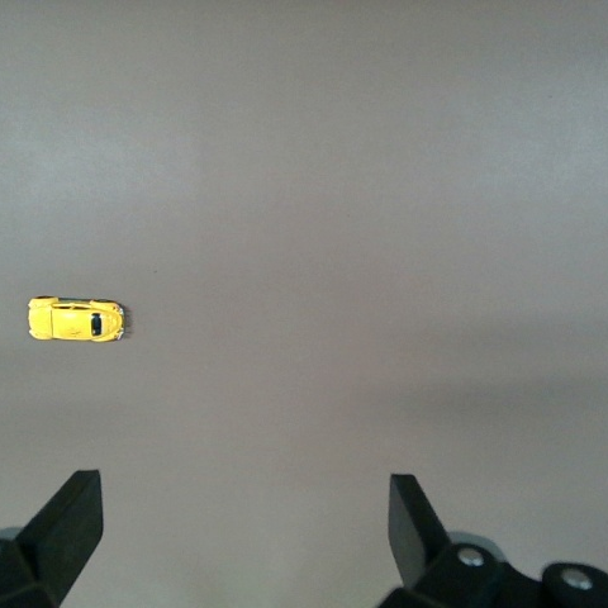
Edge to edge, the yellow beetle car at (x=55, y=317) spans 4.5 centimeters.
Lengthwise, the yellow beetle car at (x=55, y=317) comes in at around 10.7 centimeters.
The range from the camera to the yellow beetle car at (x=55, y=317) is 53.6 centimeters.
